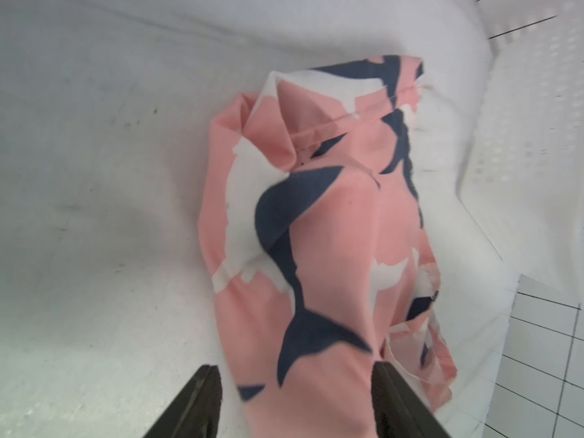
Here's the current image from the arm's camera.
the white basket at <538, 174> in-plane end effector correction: right 9.0 inches / up 0.3 inches
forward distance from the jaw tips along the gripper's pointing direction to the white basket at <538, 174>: 6.7 inches
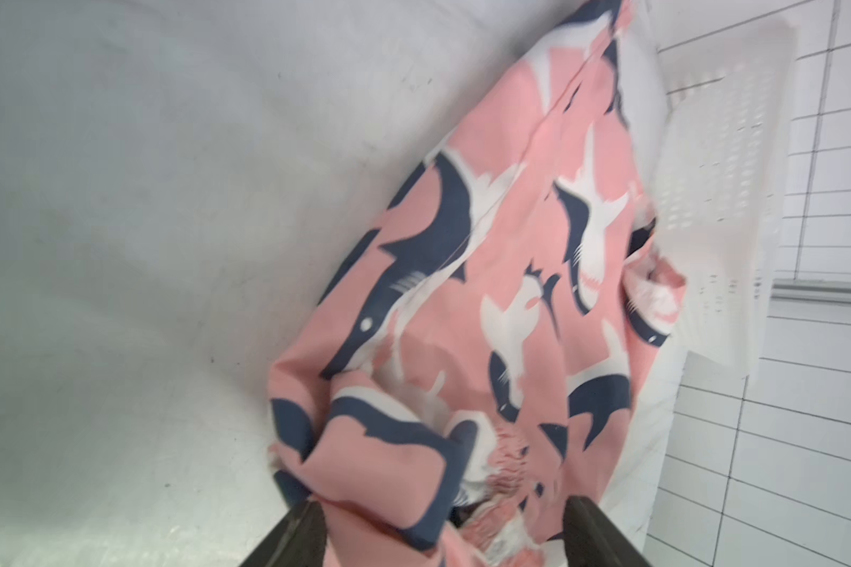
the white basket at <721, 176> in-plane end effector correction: right 10.9 inches / up 1.5 inches
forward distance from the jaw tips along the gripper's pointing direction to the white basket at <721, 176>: 11.3 inches
